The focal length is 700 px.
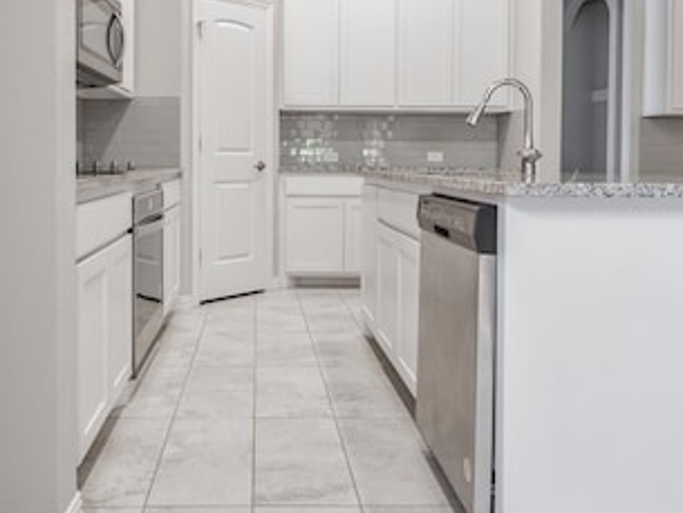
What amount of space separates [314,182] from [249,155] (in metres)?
0.64

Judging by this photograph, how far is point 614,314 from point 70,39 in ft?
4.84

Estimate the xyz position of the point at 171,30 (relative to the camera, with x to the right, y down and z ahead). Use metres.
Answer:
(-1.09, -1.44, 4.24)

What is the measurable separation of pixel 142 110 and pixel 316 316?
5.58ft

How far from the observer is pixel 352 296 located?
5097 mm

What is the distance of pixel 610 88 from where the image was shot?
20.3ft

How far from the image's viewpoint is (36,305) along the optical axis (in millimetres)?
1689

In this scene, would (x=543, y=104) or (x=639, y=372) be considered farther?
(x=543, y=104)

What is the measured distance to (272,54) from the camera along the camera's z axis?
16.1 ft

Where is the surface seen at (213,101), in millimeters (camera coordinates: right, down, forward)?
(-849, -1022, 4479)

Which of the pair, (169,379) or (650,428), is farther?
(169,379)

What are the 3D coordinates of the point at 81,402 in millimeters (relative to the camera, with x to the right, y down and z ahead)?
(-751, 412, 2010)

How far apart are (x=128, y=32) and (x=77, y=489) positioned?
2.83 metres

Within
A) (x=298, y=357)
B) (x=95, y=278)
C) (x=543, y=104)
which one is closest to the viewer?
(x=95, y=278)

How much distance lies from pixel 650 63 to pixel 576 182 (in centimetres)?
457

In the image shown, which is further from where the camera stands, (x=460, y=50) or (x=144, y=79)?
(x=460, y=50)

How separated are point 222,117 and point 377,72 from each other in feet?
4.80

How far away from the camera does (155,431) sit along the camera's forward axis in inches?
99.6

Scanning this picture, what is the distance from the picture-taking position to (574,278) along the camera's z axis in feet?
5.56

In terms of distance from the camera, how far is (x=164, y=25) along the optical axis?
4.23m

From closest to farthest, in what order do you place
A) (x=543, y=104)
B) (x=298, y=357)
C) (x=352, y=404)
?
(x=352, y=404) < (x=298, y=357) < (x=543, y=104)

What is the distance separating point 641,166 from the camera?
5.93m

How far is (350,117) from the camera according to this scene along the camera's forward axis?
5.69 metres
